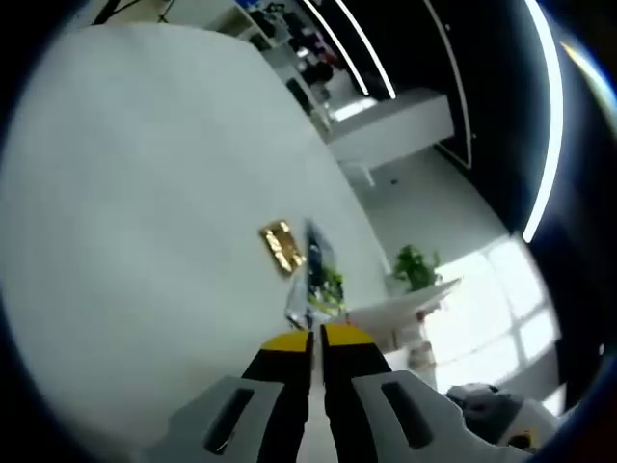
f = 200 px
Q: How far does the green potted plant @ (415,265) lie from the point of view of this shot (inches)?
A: 38.9 inches
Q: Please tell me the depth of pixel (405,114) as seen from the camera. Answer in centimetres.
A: 235.6 centimetres
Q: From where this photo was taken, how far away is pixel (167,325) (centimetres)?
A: 8.8 centimetres
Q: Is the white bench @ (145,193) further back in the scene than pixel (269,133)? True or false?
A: false
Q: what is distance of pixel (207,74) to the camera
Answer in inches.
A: 8.5 inches
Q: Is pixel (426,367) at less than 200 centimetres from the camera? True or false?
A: true
